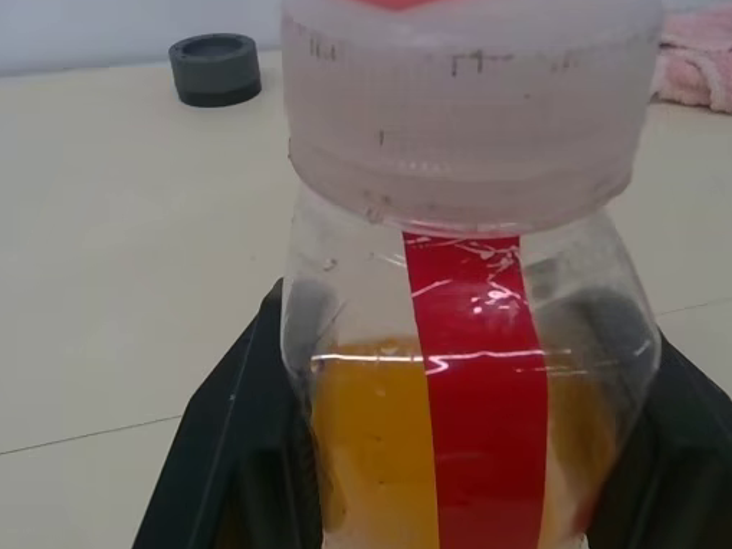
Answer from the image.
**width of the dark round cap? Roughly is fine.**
6 centimetres

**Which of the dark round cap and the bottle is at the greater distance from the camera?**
the dark round cap

